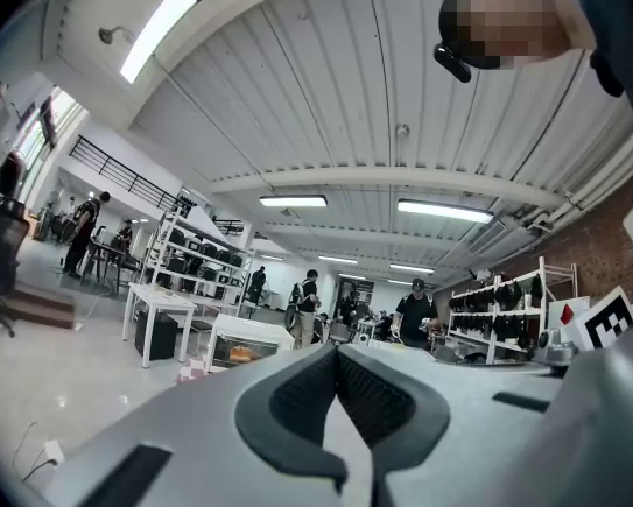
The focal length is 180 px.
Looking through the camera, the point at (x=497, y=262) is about 2.721 metres away.
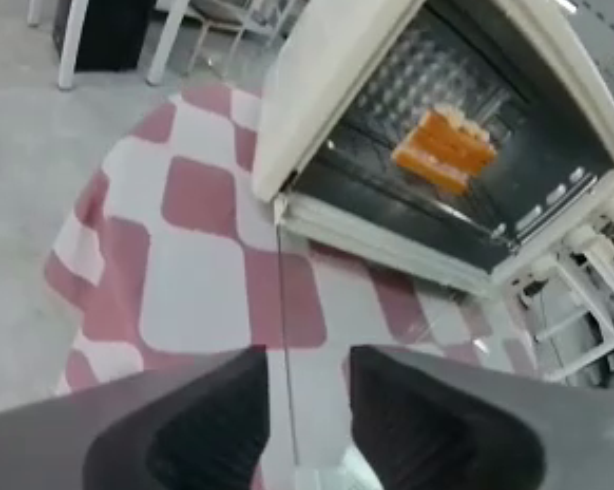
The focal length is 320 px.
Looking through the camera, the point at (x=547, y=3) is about 0.142 metres away.
